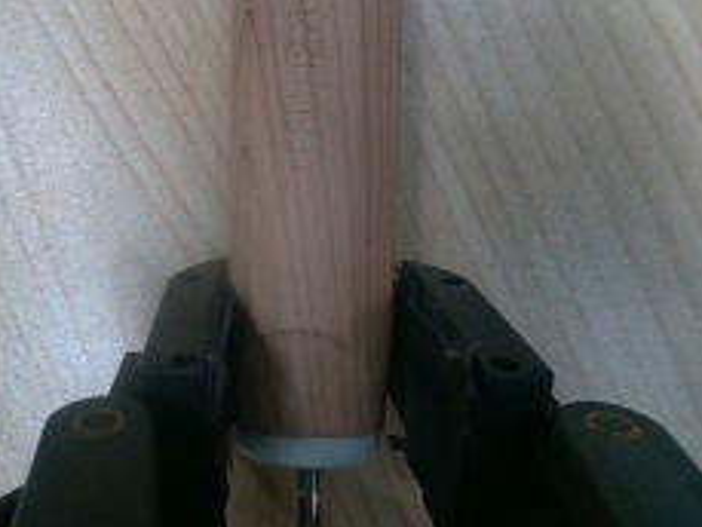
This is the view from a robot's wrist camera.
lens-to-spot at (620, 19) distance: 115 mm
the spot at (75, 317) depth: 105 mm
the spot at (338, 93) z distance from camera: 81 mm
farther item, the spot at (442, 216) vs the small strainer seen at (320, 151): The spot at (442, 216)
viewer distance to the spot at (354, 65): 81 mm
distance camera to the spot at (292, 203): 81 mm
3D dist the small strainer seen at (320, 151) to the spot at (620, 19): 63 mm
